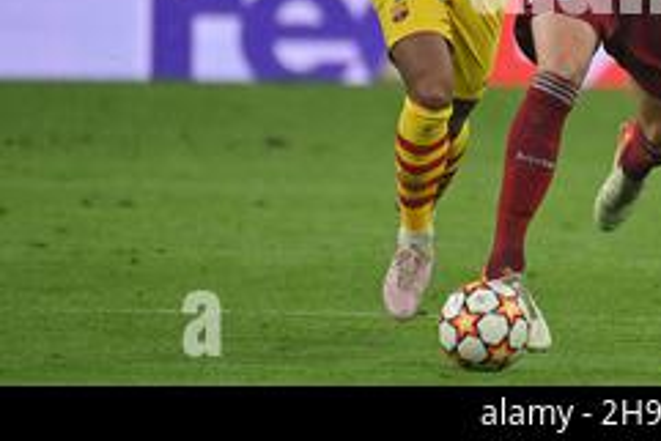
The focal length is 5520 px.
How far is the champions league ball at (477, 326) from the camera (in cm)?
1645.3
